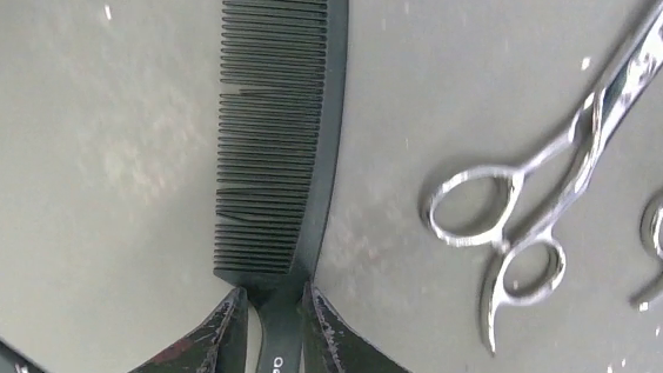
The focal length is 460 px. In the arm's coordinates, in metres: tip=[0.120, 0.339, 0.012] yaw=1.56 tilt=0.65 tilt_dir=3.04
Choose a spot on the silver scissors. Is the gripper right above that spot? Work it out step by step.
Silver scissors: pixel (633, 66)
Spot straight below the gripper: (274, 294)
Error right in the picture ≈ 0.108 m
Error up in the picture ≈ 0.072 m
Picture right, in the arm's axes = (cos(yaw), sin(yaw)) = (cos(1.56), sin(1.56)) = (0.011, 1.000)
Picture up, in the arm's axes = (-sin(yaw), cos(yaw)) = (-1.000, 0.011)
Move = error right * picture right + error up * picture up = 0.108 * (0.011, 1.000) + 0.072 * (-1.000, 0.011) = (-0.071, 0.109) m
New position = tip + move = (0.120, 0.339) + (-0.071, 0.109) = (0.049, 0.448) m
Distance to move = sqrt((-0.071)^2 + 0.109^2) = 0.130 m
Lined up (within 0.02 m)? 0.130 >= 0.02, so no
